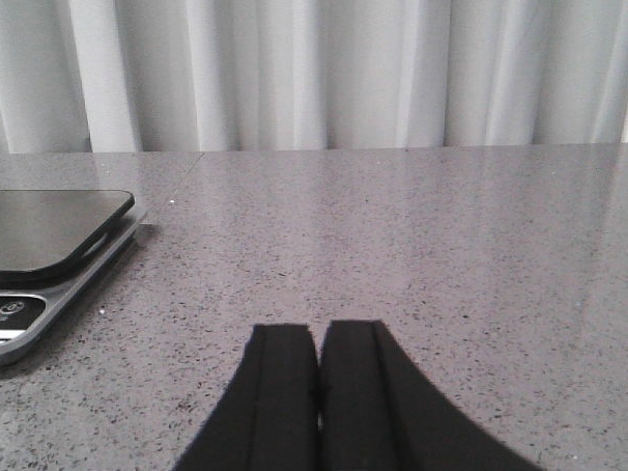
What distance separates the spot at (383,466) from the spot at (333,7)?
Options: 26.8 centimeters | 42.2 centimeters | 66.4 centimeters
66.4 centimeters
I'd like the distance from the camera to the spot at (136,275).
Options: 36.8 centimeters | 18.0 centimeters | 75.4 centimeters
36.8 centimeters
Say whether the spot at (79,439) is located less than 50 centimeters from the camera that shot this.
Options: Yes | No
Yes
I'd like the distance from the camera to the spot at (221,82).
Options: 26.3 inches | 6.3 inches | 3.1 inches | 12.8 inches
26.3 inches
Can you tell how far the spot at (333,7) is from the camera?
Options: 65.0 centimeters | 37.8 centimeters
65.0 centimeters
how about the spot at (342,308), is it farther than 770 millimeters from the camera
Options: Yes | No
No
